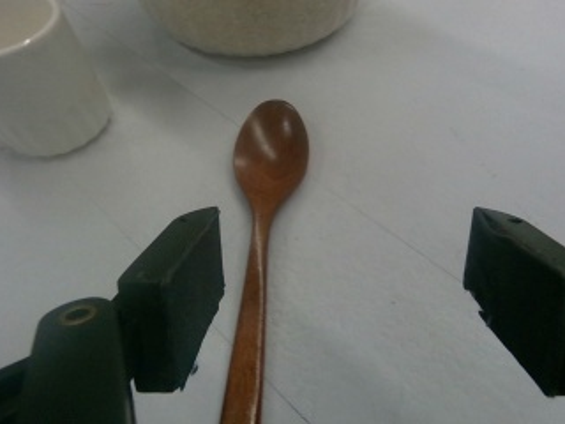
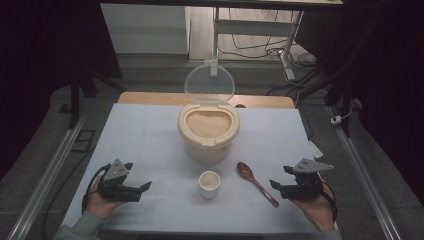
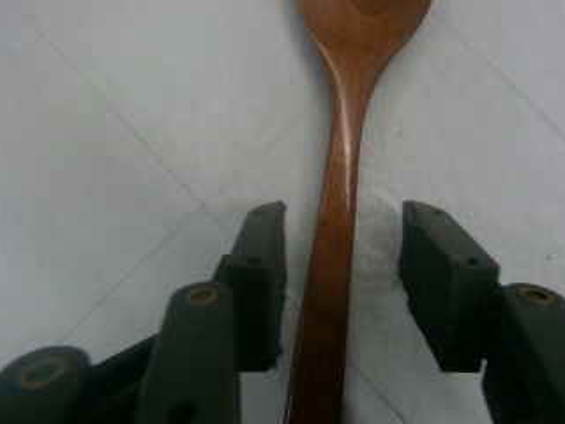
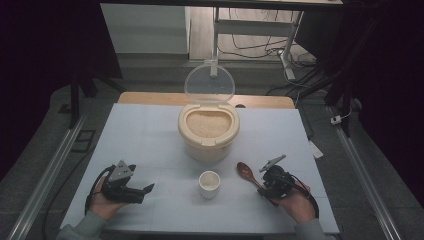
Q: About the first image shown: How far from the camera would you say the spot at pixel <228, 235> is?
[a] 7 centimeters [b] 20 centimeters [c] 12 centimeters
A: [b]
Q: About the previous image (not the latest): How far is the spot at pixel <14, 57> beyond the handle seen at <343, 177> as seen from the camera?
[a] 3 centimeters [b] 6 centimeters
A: [a]
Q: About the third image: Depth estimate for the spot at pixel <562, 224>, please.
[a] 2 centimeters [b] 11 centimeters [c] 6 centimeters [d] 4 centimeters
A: [b]
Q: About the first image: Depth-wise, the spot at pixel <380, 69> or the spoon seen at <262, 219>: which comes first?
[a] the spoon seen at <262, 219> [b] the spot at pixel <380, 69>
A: [a]
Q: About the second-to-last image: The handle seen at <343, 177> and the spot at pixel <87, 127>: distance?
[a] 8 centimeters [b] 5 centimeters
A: [a]
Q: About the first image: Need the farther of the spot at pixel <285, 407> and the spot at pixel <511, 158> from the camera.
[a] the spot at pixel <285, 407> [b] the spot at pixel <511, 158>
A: [b]
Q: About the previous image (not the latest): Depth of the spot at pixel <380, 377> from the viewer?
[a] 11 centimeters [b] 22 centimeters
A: [a]
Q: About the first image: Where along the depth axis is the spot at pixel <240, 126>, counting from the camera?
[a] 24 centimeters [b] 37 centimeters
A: [a]
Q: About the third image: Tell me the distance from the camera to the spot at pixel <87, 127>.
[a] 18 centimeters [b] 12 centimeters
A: [b]
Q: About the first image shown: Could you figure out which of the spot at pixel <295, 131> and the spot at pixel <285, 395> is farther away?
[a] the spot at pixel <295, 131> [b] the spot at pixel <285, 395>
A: [a]
